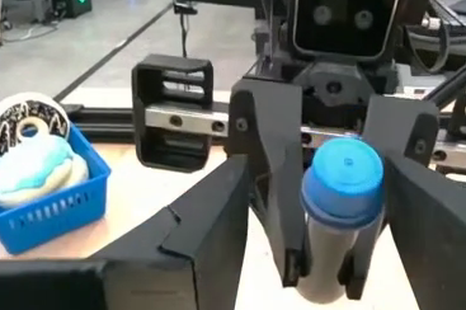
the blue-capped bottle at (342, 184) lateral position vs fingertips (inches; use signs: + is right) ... 0.2
